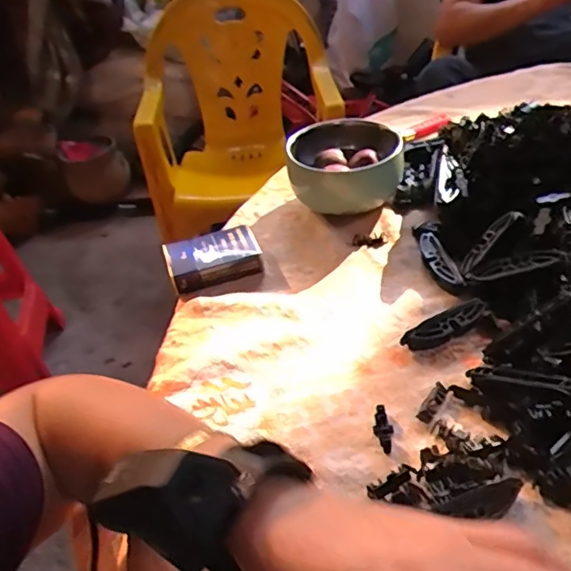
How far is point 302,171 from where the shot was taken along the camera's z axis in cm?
55.5

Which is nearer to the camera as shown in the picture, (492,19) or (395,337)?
(395,337)

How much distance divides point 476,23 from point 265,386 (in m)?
1.18

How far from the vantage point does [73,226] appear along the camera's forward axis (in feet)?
7.05

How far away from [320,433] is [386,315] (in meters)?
0.13

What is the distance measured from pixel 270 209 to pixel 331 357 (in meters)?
0.23

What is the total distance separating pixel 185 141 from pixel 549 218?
172.1cm

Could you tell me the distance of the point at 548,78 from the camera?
77.8 centimetres

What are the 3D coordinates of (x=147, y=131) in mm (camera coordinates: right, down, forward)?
(-359, -401, 1382)

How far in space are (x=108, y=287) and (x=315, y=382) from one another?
146.3 cm

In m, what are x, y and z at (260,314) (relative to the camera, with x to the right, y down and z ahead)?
(-0.023, 0.025, 0.470)

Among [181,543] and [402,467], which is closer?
[181,543]

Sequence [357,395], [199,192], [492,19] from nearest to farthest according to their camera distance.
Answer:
[357,395], [492,19], [199,192]

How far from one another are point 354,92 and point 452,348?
1.68m

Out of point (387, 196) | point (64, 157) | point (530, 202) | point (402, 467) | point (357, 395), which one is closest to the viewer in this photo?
point (402, 467)

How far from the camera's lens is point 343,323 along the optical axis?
18.12 inches

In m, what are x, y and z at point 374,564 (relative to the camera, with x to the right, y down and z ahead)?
(0.034, 0.105, 0.201)

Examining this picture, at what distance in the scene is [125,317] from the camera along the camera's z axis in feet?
5.39

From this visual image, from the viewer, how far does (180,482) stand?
0.630 ft

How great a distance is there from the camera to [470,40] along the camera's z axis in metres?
1.30

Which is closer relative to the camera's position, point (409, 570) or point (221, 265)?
point (409, 570)

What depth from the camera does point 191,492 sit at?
0.19m

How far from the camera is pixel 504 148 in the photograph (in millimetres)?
499
